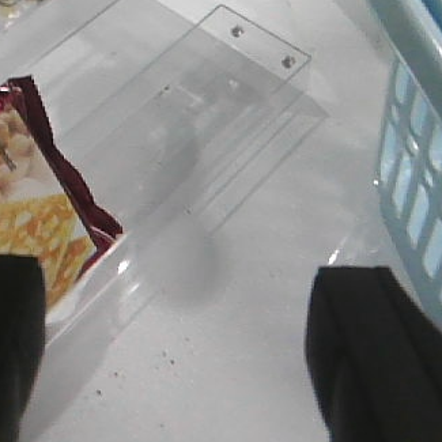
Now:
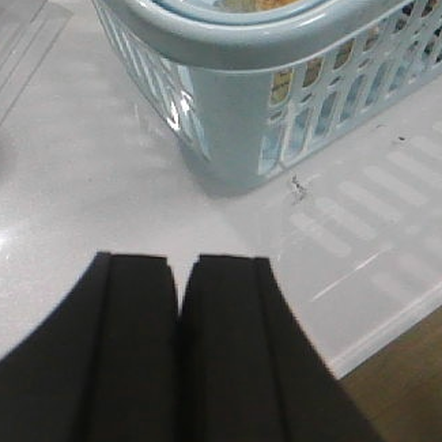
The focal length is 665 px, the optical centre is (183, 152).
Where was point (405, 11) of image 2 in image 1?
out of view
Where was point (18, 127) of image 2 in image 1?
[241, 237]
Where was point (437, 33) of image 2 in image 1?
out of view
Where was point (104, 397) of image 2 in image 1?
on the gripper
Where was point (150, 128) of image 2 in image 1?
hidden
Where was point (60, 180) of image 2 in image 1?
[277, 324]
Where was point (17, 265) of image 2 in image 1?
[205, 419]
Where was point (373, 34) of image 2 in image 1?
out of view
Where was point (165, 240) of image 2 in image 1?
out of view
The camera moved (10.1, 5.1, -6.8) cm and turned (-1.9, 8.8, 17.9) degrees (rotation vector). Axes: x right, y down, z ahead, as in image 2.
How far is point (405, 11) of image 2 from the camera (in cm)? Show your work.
In image 1: out of view, so can't triangulate
Depth ~ 34.6 cm
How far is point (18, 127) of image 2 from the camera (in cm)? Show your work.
In image 1: (241, 237)
Lens distortion: small
Without the rotation = (241, 237) rotated by (1.9, -8.8, -17.9) degrees = (160, 209)
Disparity in x = 160 - 18 = 142 px
Pixels from centre = 160 - 183 = -23 px
Depth = (focal length * move right - pixels from centre * move ahead) / disparity = (665 * 10.1 - (-23) * (-6.8)) / 142 = (6716.5 - 156.4) / 142 = 6560.1 / 142 = 46.2 cm
